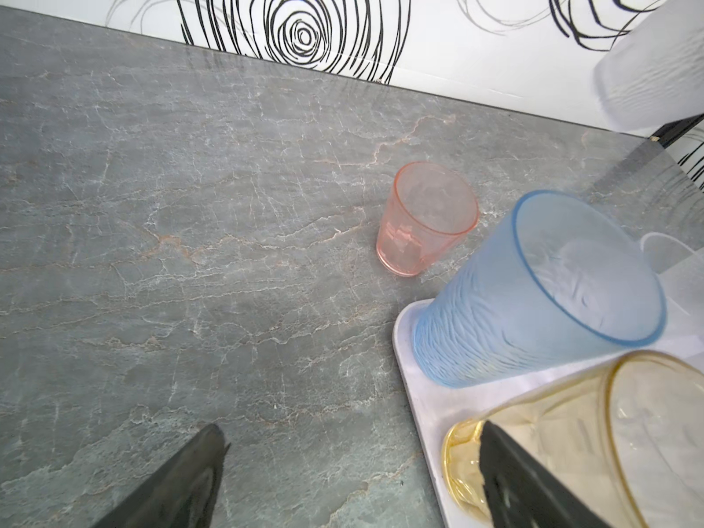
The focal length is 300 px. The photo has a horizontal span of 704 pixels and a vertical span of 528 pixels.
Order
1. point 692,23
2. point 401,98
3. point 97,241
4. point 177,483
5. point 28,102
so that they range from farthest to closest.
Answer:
point 401,98 → point 28,102 → point 97,241 → point 692,23 → point 177,483

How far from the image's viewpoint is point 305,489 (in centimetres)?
19.0

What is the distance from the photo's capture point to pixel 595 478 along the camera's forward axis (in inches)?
3.95

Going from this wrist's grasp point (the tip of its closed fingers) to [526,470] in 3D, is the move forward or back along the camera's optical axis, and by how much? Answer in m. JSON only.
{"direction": "back", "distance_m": 0.023}

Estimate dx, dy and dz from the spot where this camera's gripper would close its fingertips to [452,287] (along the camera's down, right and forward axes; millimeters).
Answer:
(-37, 66, 101)

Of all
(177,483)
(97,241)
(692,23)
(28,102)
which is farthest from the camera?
(28,102)

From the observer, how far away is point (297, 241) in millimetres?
281

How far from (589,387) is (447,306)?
0.087 meters

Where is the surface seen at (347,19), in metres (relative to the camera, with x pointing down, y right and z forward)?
(-0.328, -0.006, 0.429)

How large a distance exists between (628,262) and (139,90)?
0.455 metres

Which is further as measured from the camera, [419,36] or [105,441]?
[419,36]

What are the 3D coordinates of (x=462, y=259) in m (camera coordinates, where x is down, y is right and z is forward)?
(-0.004, 0.119, 0.320)

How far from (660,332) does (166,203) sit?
34.4 centimetres

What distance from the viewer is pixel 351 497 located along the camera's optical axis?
0.634ft

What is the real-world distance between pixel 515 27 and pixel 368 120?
283 millimetres

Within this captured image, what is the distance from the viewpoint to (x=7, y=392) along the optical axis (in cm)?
17.9

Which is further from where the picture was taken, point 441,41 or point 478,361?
point 441,41

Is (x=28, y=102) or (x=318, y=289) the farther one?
(x=28, y=102)

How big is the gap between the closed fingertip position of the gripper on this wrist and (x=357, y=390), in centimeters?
14.0

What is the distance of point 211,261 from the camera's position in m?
0.251

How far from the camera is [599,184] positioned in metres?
0.468

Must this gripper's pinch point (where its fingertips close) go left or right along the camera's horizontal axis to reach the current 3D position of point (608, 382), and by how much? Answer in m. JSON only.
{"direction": "right", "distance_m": 0.098}

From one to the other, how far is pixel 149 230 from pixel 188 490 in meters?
0.234

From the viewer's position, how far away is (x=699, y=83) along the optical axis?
169 millimetres

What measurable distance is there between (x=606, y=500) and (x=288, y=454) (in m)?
0.168

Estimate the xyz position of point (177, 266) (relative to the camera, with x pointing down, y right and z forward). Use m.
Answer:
(0.002, -0.142, 0.242)

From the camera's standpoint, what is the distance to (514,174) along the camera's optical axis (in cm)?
42.3
